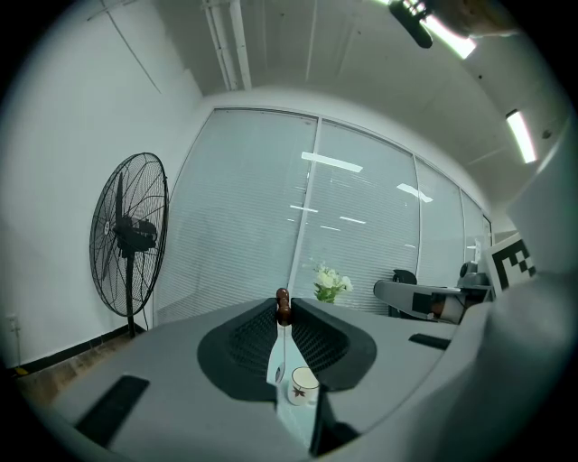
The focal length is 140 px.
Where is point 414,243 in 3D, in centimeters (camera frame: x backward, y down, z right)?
(-94.6, 10.4, 111.3)

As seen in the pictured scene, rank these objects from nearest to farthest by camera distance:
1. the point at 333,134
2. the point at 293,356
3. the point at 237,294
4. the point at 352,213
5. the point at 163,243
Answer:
the point at 163,243 < the point at 293,356 < the point at 237,294 < the point at 352,213 < the point at 333,134

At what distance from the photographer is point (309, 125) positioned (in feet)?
3.402

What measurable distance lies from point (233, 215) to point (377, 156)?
1.335m

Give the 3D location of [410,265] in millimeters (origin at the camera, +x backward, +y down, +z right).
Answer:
(-918, 294, 1040)

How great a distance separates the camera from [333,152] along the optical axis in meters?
1.006

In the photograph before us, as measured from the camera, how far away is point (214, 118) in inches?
39.79

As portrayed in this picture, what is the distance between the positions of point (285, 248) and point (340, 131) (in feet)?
3.830

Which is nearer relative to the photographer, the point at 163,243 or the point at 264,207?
the point at 163,243

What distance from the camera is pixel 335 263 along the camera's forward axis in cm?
89.3

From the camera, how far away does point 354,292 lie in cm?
87.2

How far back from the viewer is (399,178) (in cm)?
101.9

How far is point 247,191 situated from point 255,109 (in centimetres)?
89.7

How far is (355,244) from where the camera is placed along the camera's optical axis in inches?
36.11

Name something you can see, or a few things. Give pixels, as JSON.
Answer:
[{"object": "cup", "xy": [302, 385]}, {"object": "spoon", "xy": [280, 371]}]

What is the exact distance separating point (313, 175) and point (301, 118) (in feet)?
2.087

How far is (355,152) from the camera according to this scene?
102.1 centimetres

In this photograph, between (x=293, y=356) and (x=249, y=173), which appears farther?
(x=249, y=173)
